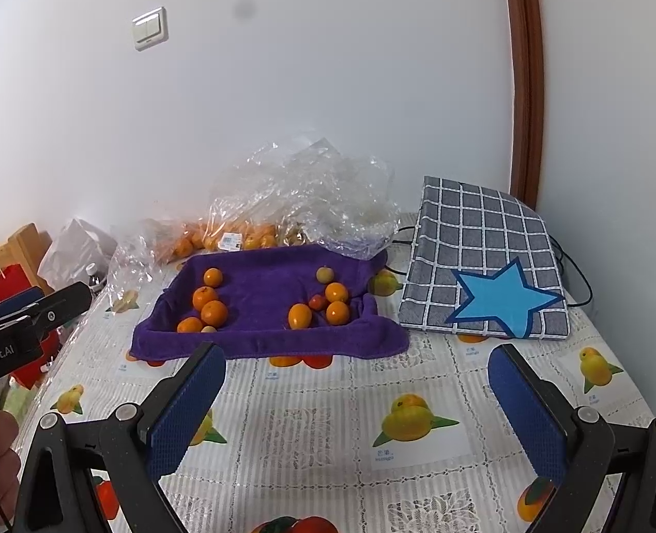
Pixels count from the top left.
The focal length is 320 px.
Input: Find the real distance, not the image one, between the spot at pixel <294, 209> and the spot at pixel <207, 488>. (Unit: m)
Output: 0.502 m
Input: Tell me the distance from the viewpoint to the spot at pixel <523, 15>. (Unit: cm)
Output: 40.2 cm
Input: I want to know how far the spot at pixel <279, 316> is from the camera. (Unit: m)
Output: 0.458 m
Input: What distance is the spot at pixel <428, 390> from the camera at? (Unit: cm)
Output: 32.4 cm
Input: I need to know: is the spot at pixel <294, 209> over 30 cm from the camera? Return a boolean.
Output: true
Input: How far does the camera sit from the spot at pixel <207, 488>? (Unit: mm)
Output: 251 mm
